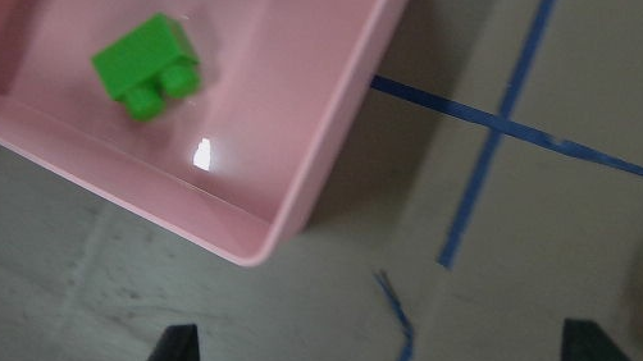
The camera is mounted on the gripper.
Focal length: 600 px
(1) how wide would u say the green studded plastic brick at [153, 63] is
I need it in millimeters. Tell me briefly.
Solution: For the green studded plastic brick at [153, 63], the width is 68mm.
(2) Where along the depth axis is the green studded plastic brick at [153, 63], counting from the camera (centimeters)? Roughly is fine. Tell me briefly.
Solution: The z-distance from the camera to the green studded plastic brick at [153, 63] is 42cm.
